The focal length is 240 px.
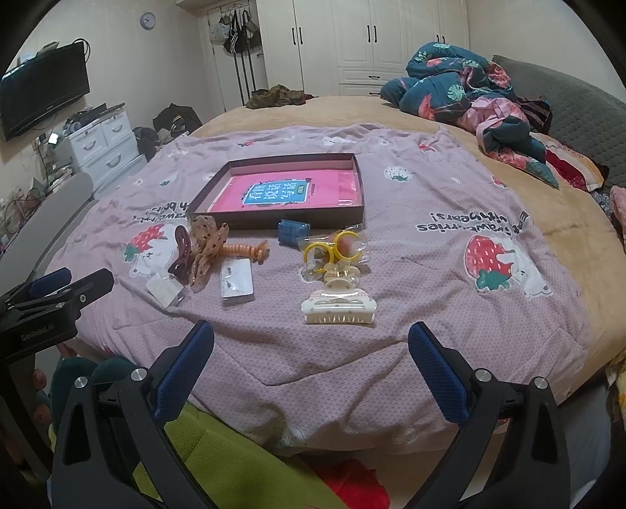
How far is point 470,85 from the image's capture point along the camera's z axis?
743mm

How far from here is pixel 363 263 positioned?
0.985 ft

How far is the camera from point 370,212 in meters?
0.387

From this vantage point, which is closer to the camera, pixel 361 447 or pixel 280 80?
pixel 361 447

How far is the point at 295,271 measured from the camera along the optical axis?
311 millimetres

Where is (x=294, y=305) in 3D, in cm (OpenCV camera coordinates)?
(-1.9, 5.5, 26.9)

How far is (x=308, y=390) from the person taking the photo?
20.5 cm

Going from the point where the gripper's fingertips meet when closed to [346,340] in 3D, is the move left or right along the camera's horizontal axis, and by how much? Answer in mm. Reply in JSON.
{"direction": "right", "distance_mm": 33}

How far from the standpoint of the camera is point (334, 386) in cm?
20.4

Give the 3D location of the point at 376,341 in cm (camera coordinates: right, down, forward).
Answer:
(6.4, 8.1, 21.7)

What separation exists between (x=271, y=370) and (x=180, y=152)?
84.1cm

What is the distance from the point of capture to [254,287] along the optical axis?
29.4 cm

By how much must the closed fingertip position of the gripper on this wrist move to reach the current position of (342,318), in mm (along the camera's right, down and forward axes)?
(31, 26, 108)

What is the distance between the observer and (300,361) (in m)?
0.215

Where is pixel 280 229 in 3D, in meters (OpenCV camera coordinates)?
(-0.044, -0.040, 0.344)

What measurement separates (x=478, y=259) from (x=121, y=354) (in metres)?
0.517

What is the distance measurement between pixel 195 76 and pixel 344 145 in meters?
3.034

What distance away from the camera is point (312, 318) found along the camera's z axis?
9.40 inches

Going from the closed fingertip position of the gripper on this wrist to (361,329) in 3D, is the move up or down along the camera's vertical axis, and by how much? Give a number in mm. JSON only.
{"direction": "down", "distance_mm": 35}

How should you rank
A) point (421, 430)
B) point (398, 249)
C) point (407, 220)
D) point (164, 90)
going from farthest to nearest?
point (164, 90)
point (407, 220)
point (398, 249)
point (421, 430)

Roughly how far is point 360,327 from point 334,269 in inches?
3.13

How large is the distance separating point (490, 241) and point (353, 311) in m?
0.269

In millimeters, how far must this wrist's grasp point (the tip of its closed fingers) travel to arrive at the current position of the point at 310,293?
152

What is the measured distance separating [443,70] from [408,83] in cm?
23.6

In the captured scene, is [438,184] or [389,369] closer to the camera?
[389,369]

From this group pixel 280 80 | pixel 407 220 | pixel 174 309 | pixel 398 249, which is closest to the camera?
pixel 174 309

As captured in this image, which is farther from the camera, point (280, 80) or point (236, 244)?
point (280, 80)
